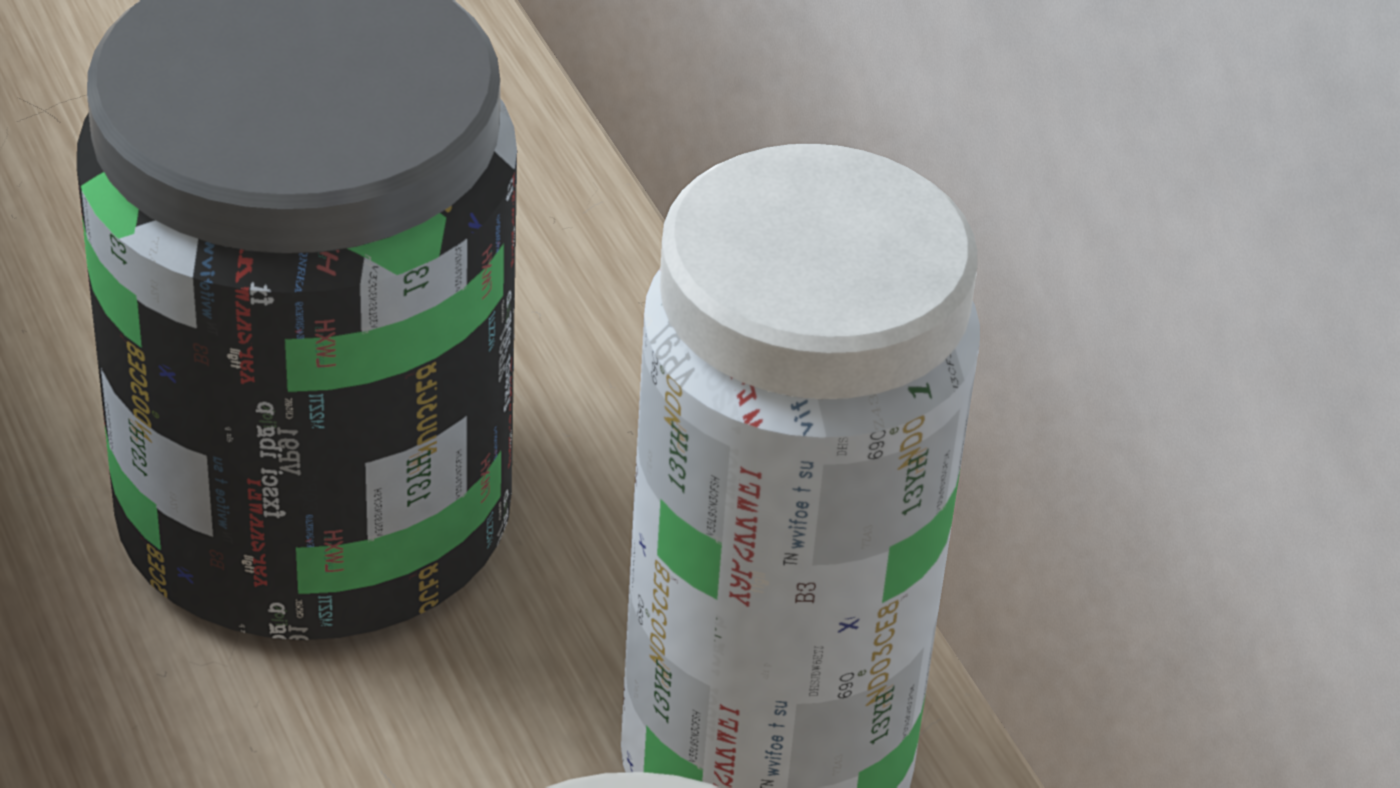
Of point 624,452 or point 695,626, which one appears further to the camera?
point 624,452

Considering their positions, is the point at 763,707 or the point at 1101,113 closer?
the point at 763,707

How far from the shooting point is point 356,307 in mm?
611

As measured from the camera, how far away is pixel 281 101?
0.615 m

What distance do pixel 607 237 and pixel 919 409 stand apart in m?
0.238

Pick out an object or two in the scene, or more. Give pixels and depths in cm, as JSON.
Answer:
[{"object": "jar", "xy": [302, 304], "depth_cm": 60.7}]

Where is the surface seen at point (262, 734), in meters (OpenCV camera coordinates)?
(-0.092, 0.072, 0.662)

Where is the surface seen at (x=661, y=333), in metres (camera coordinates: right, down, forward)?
(-0.007, -0.011, 0.567)

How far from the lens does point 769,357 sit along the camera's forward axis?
0.545 metres

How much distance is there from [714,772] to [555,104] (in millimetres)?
254

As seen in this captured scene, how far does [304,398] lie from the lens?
0.625 m

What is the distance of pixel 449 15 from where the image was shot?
2.094ft

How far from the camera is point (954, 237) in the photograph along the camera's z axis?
563 millimetres

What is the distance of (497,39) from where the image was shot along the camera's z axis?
0.840 m

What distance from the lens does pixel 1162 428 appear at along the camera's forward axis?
96.4 cm

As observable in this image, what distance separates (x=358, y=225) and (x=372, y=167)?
0.011 m

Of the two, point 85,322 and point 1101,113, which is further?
point 1101,113
